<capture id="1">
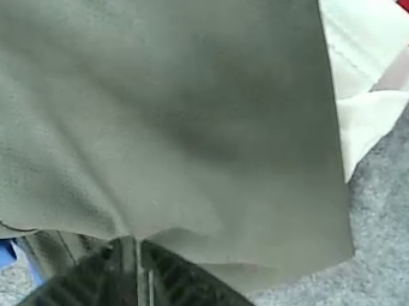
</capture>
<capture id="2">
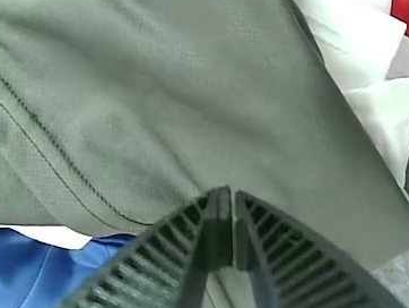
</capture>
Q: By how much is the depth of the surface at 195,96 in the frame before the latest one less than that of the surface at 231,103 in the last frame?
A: 1.7 inches
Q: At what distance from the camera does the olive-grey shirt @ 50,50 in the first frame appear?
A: 5.2 inches
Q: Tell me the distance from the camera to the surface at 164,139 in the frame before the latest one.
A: 5.7 inches
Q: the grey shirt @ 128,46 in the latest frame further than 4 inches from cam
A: yes
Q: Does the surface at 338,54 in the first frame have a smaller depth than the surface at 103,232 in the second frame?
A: yes
